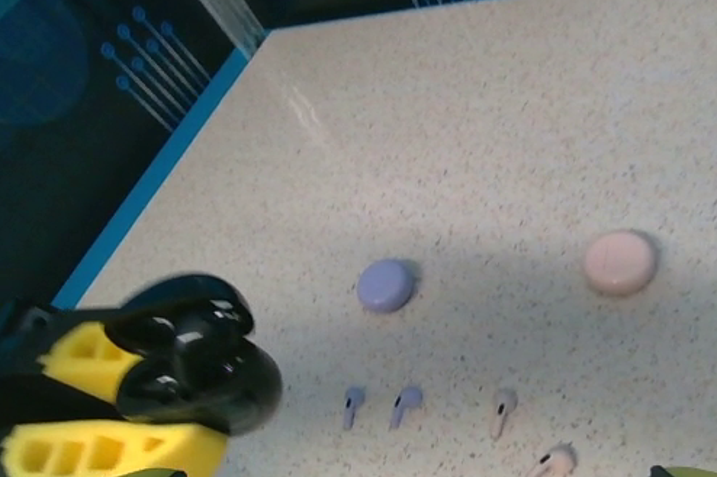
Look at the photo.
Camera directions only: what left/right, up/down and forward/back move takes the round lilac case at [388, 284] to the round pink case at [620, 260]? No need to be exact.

165 millimetres to the right, 17 millimetres up, 79 millimetres back.

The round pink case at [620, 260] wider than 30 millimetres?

Yep.

